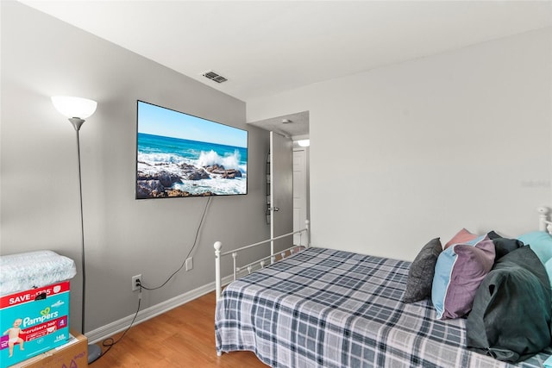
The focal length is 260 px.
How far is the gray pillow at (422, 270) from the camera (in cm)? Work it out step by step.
Endpoints: (432, 238), (415, 302)
Physical size ≈ 40.0 cm
Size in pixels = √((432 - 415)² + (302 - 238)²) = 66 px
Depth = focal length · physical size / size in pixels = 260 · 40.0 / 66 = 157.6 cm
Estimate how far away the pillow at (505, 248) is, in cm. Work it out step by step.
Endpoints: (494, 262), (524, 245)
Physical size ≈ 20.7 cm
Size in pixels = √((524 - 494)² + (262 - 245)²) = 34 px
Depth = focal length · physical size / size in pixels = 260 · 20.7 / 34 = 158.3 cm
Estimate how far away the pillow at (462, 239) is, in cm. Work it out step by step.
Endpoints: (443, 248), (476, 235)
Physical size ≈ 26.9 cm
Size in pixels = √((476 - 443)² + (248 - 235)²) = 35 px
Depth = focal length · physical size / size in pixels = 260 · 26.9 / 35 = 199.8 cm
